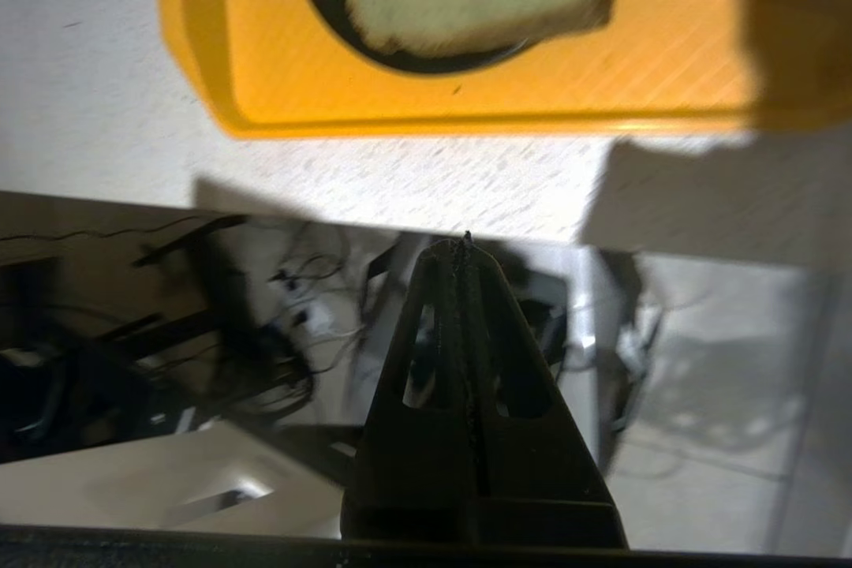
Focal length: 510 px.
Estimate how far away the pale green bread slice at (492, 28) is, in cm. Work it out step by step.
Real span ≈ 12.8 cm
Edges: (356, 28), (592, 28)
Span in the image = 592 - 356 = 236 px
Distance from the camera = focal length · real span / span in the image = 510 · 12.8 / 236 = 27.7 cm
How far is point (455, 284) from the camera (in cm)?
10.8
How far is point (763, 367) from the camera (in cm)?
91.6
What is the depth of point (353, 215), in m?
0.357
